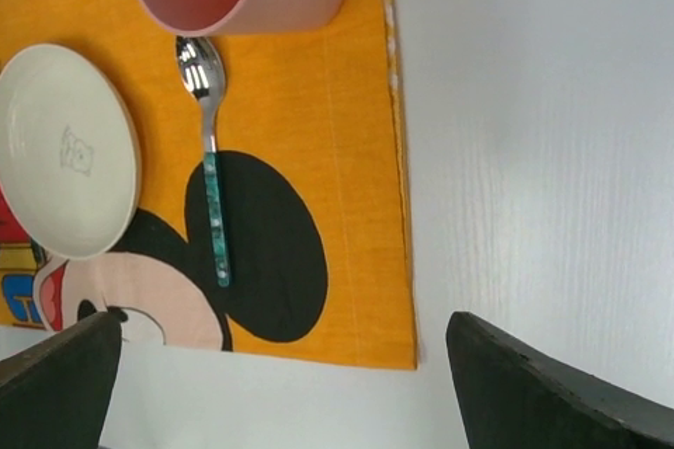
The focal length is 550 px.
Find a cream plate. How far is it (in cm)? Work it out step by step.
Location: (63, 138)
Edge pixels: (28, 49), (101, 251)
Apparent size = sqrt((101 - 28)^2 + (251 - 49)^2) = 215 px
Real size ≈ 19.7 cm
Distance = focal length * real size / apparent size = 550 * 19.7 / 215 = 50.4 cm
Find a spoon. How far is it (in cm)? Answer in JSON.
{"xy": [201, 65], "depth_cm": 41.6}
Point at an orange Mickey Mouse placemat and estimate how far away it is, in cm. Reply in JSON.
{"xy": [311, 128], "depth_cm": 40.3}
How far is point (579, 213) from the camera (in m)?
0.333
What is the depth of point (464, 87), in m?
0.348
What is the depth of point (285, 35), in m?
0.395
